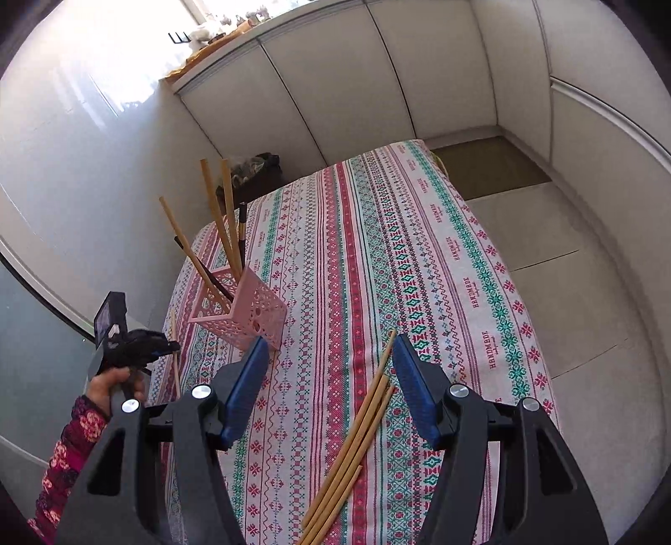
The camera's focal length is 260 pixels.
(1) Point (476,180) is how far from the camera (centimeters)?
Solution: 78.4
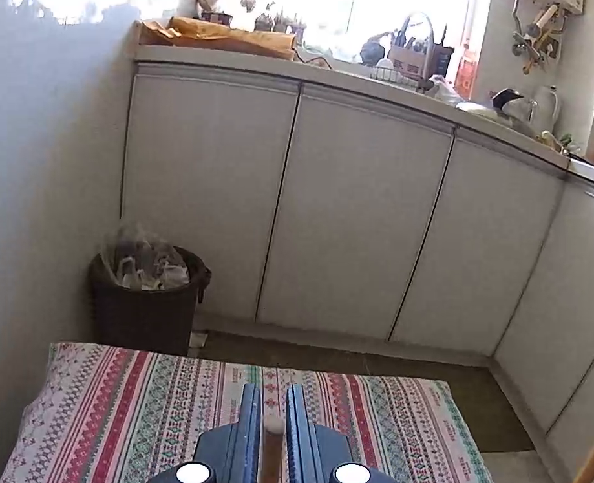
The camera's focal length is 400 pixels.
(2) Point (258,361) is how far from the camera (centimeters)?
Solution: 104.5
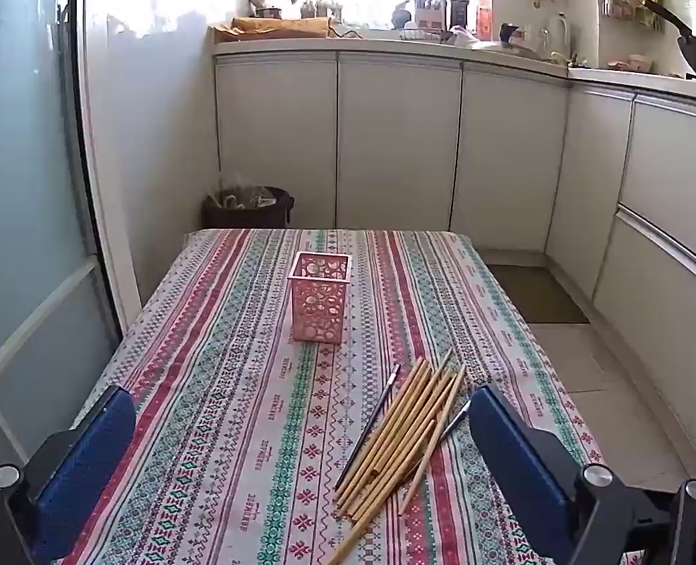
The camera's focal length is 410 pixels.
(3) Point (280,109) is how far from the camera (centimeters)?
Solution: 122.7
